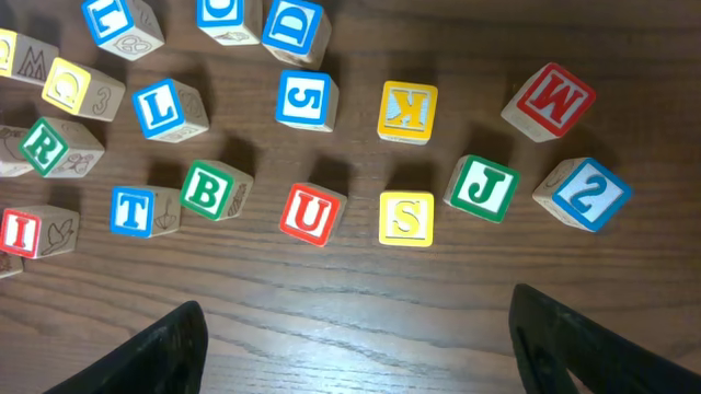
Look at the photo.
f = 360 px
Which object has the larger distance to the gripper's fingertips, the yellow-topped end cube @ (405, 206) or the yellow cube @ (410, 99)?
The yellow cube.
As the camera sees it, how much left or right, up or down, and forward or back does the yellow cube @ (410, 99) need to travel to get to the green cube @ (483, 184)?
Right: 3.9 cm / down: 4.7 cm / back: 0.4 cm.
